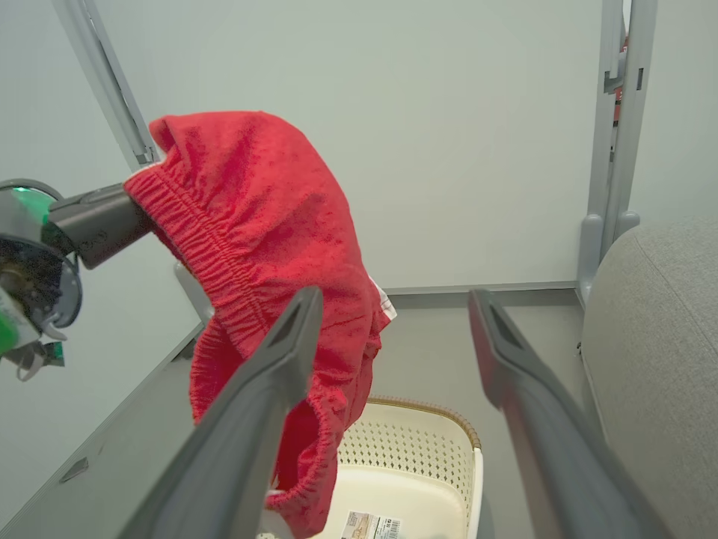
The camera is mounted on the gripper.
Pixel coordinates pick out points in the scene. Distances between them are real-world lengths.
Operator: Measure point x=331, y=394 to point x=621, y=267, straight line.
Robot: about 43.3 centimeters
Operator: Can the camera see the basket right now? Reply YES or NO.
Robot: YES
